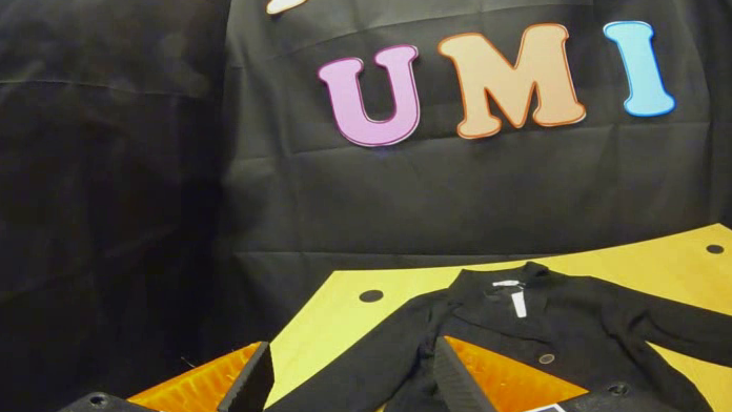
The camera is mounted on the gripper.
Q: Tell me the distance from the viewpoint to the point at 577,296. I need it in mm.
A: around 469 millimeters
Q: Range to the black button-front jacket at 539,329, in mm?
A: around 441 millimeters
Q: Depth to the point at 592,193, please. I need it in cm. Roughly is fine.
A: around 72 centimeters
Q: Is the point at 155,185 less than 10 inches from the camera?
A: no
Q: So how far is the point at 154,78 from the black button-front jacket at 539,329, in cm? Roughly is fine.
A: around 103 centimeters
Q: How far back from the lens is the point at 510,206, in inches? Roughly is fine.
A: around 32 inches
